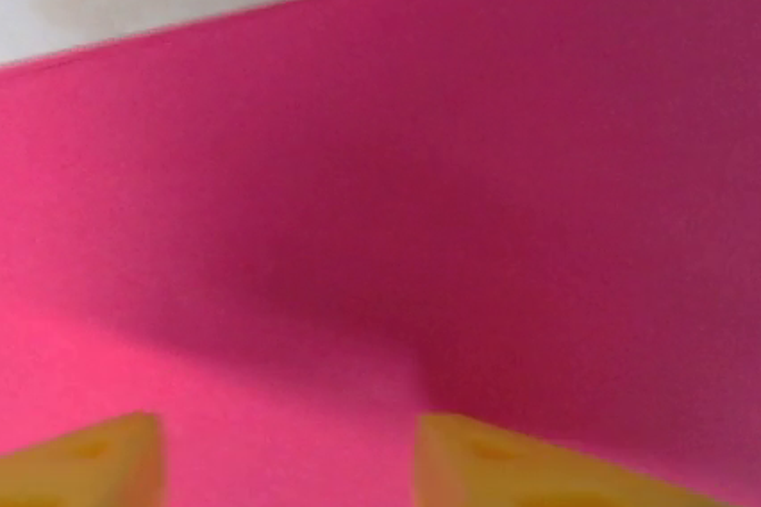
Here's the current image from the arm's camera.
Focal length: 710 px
> vertical offset, wrist-cam image, gripper line to the pink paper at x=533, y=190
(in cm)
3.1 centimeters up in the wrist view.
> How far must I push the gripper forward so the fingertips line up with the pink paper at x=533, y=190 in cm?
The pink paper at x=533, y=190 is 1.3 centimeters ahead.
> sideways offset the pink paper at x=533, y=190 vs gripper
(in cm)
For the pink paper at x=533, y=190: 3.2 centimeters right.
